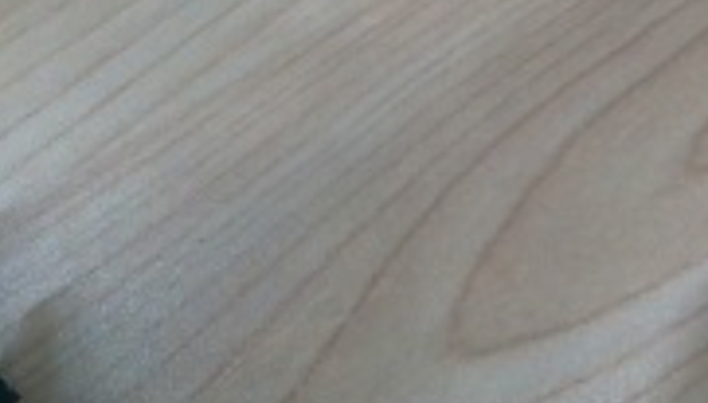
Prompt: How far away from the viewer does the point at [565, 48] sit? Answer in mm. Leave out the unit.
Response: 118

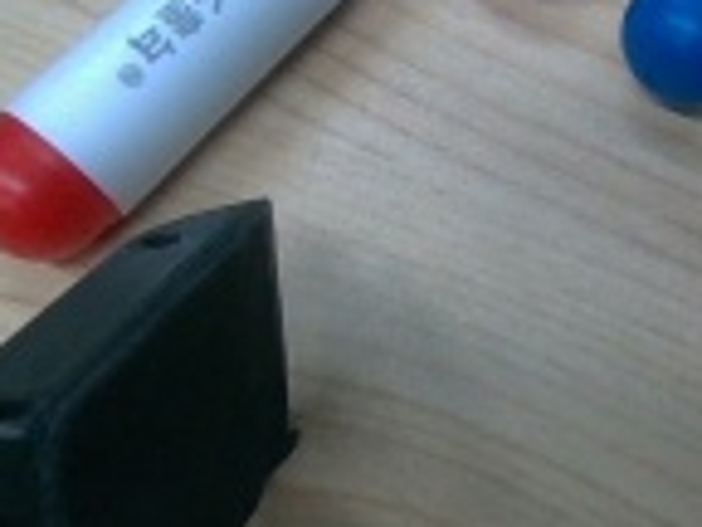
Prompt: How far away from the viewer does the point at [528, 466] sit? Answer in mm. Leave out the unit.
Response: 99

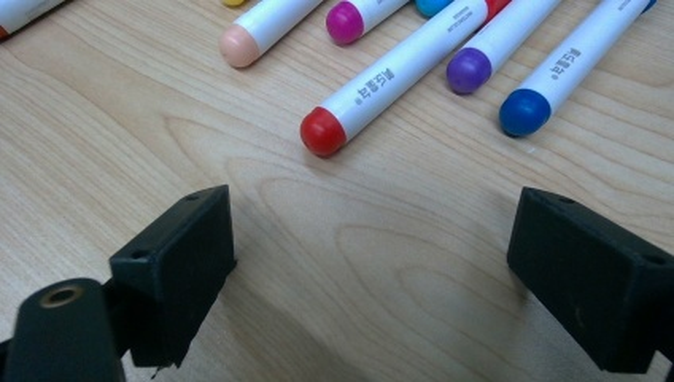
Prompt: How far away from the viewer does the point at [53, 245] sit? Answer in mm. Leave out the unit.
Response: 103

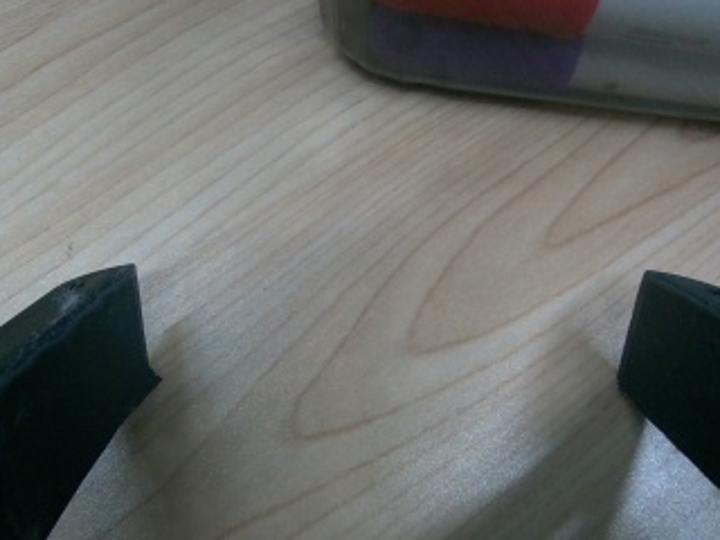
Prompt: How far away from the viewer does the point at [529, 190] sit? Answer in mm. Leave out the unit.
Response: 118

